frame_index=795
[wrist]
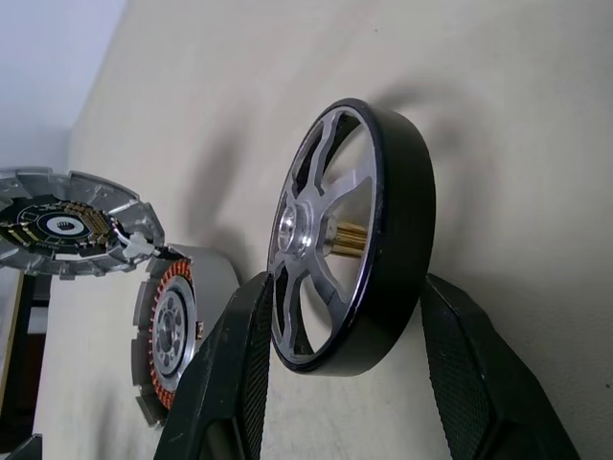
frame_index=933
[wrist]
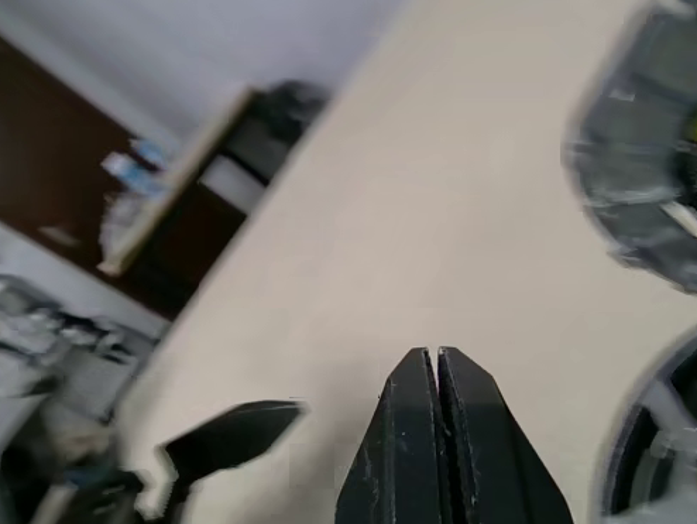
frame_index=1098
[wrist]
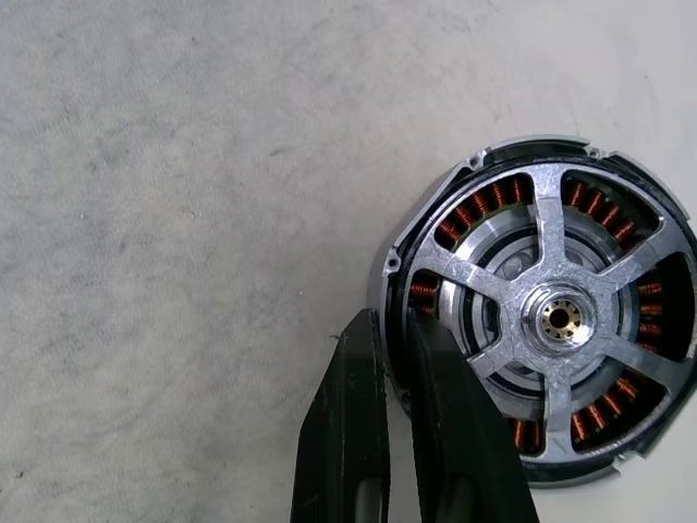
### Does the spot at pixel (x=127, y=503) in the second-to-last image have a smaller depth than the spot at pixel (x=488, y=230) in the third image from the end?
No.

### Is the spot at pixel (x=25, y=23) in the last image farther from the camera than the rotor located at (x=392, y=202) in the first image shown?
Yes.

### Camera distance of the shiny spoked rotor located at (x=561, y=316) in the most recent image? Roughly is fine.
9 centimetres.

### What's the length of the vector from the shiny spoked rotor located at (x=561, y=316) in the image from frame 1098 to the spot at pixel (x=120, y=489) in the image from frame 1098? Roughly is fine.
11 centimetres.

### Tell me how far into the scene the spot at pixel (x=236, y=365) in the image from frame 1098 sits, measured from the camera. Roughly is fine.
11 centimetres.

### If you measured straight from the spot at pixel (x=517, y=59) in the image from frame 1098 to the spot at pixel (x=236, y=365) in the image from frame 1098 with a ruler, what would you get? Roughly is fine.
13 centimetres.

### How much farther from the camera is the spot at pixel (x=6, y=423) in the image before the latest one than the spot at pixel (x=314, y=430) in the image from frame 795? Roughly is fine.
8 centimetres.

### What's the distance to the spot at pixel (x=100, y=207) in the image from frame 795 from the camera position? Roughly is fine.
18 centimetres.

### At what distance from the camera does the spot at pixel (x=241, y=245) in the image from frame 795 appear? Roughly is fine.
20 centimetres.

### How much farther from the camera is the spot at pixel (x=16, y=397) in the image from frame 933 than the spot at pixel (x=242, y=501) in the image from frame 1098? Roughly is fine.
11 centimetres.

